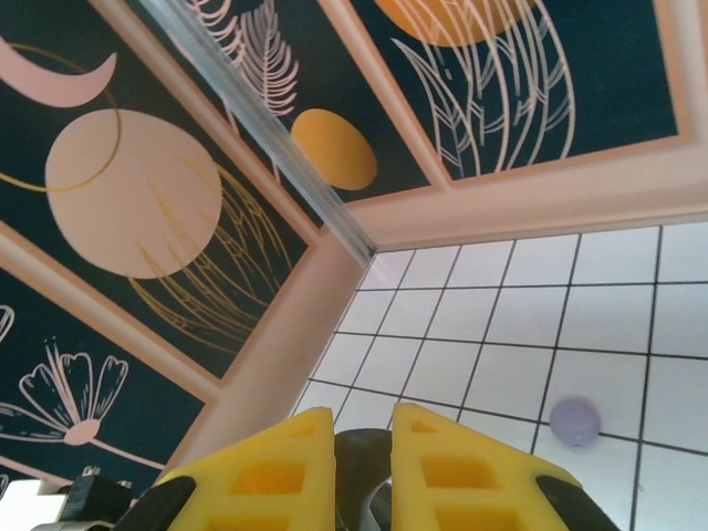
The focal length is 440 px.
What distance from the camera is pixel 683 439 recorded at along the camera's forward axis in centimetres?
41.0

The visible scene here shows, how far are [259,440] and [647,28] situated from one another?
0.563m

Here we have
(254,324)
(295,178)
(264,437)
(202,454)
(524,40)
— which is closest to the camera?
(264,437)

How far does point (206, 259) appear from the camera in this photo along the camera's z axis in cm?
72.6

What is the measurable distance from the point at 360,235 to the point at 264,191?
0.236m

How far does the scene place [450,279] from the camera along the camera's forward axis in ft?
2.432

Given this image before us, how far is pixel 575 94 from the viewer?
52.9 centimetres

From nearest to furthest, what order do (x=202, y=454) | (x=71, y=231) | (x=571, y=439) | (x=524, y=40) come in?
(x=571, y=439)
(x=524, y=40)
(x=71, y=231)
(x=202, y=454)

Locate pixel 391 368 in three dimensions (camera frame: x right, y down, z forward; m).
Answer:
(0.058, 0.154, 0.683)

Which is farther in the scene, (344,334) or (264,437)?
(344,334)

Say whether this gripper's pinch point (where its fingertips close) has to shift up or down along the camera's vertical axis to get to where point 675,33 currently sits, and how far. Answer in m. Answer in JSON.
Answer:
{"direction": "up", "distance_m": 0.274}

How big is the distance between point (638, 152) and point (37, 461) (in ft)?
2.811

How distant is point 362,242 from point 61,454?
637mm

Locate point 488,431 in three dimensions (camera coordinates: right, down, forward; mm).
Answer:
(162, 195, 524)

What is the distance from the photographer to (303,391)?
2.525 ft

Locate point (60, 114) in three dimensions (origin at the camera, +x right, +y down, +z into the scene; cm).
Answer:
(-39.6, -21.0, 58.3)

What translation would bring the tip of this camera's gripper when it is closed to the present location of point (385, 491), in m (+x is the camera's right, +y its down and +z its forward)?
(0.005, 0.013, 0.000)

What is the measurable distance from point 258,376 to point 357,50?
1.822 ft

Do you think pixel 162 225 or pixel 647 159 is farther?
pixel 162 225

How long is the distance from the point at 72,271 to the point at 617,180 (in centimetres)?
75.2

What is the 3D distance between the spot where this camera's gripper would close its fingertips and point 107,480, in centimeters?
11.8

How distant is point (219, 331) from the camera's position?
0.735 metres

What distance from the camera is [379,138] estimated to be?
72.6cm

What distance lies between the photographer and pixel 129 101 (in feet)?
2.127

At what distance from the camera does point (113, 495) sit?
155mm

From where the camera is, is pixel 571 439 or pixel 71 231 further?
pixel 71 231

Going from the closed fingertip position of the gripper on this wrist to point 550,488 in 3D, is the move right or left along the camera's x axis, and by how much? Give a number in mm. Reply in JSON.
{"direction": "right", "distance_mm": 25}
